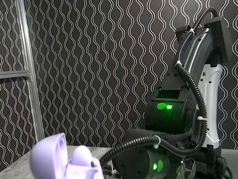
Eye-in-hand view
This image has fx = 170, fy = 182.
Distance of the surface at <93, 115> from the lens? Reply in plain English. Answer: Looking through the camera, the surface at <93, 115> is about 34.0 inches away.
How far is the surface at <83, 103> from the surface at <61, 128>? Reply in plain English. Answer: The vector from the surface at <83, 103> to the surface at <61, 128> has a length of 8.3 inches.
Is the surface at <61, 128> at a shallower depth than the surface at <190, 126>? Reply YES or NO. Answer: NO
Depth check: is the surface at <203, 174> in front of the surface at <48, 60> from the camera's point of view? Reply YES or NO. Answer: YES
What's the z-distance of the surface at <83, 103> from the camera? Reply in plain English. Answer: The surface at <83, 103> lies at roughly 34.1 inches from the camera.
